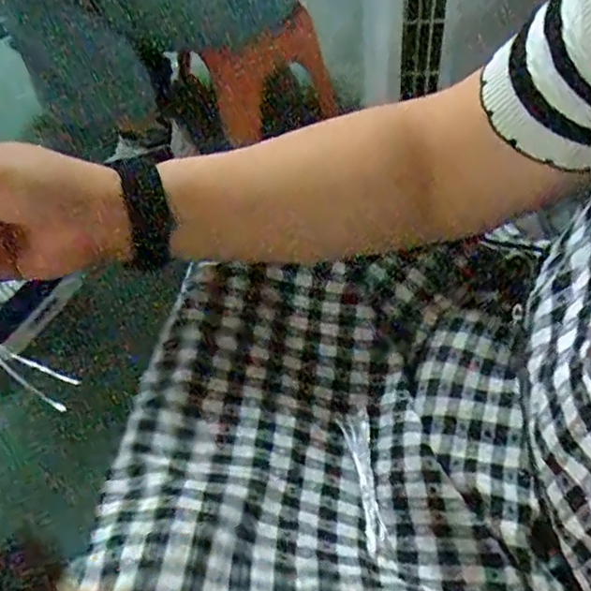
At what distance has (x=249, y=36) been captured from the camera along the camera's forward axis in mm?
1070

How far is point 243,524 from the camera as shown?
1.098 feet

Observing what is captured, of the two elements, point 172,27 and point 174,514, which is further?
point 172,27

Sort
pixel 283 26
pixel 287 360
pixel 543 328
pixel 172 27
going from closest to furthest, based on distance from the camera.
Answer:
pixel 543 328 → pixel 287 360 → pixel 172 27 → pixel 283 26

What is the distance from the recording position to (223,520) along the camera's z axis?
1.084 feet

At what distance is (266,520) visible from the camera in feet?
1.13

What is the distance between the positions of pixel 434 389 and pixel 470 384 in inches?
0.87

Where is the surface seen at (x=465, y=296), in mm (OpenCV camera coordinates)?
(113, 1, 426)

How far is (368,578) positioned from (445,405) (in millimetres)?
107

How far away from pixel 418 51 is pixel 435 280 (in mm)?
447

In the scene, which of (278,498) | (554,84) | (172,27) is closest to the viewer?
(554,84)

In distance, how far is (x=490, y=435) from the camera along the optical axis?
0.36 m

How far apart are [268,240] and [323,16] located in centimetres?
86.2

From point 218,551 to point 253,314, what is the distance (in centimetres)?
15.4

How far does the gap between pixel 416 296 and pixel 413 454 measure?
11.2 centimetres

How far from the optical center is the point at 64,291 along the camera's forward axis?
0.40 m

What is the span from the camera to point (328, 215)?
0.43 m

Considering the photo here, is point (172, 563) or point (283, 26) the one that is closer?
point (172, 563)

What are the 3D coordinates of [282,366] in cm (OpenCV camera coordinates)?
(-0.8, 4.6, 41.3)

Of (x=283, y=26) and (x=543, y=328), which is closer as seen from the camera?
(x=543, y=328)

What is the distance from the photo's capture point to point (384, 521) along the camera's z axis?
1.201 feet

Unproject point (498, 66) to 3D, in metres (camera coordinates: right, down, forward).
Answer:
(0.114, -0.128, 0.359)

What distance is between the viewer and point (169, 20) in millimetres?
866
